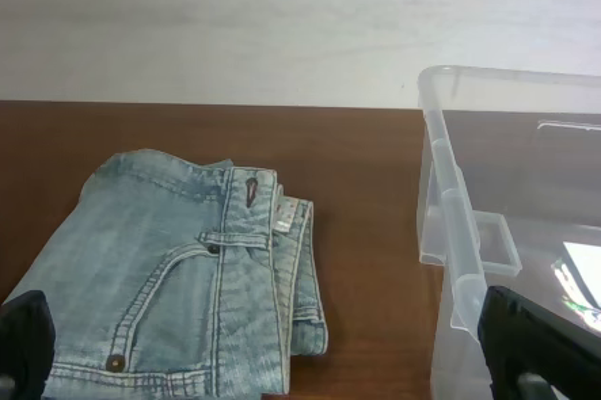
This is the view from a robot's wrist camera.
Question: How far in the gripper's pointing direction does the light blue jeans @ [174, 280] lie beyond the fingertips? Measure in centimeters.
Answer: Around 16 cm to go.

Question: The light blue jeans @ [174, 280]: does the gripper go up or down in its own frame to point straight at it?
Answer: It's down.

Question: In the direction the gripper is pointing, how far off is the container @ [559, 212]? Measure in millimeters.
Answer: 264 mm or so.

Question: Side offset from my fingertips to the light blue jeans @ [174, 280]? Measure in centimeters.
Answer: Best guess: 6 cm left.

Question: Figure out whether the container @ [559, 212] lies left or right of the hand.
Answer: Going by the photo, right.

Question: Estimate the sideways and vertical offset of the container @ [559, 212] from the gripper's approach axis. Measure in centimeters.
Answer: You'd move 26 cm right and 15 cm down.

